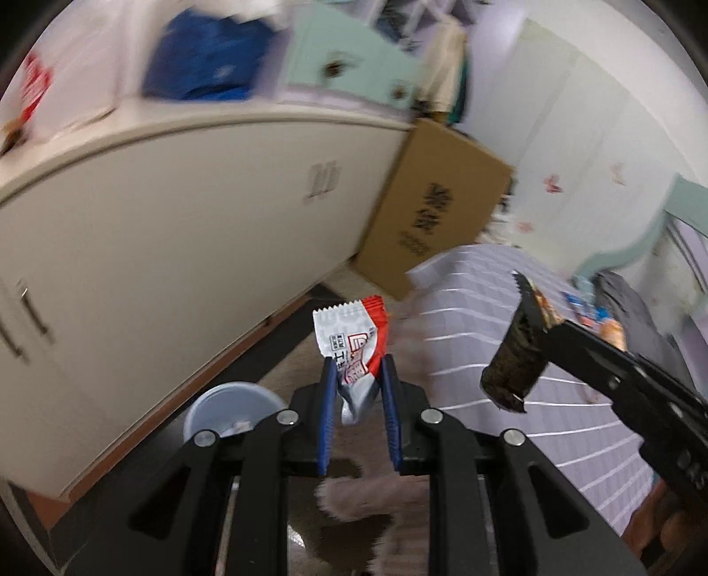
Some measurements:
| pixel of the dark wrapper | (x=516, y=355) |
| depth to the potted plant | no potted plant visible |
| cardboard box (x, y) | (x=429, y=209) |
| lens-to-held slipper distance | not found |
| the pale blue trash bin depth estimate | 605 mm |
